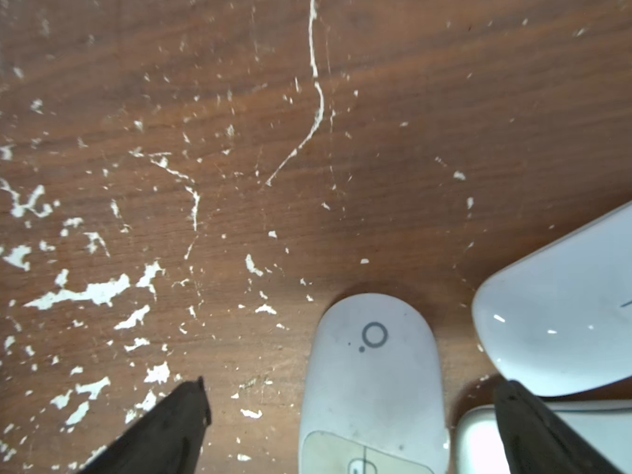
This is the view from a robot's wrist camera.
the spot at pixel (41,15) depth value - 179mm
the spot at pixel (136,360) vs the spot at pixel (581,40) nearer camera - the spot at pixel (581,40)
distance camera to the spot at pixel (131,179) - 175mm
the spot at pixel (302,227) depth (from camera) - 159mm
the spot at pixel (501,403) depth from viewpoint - 91mm
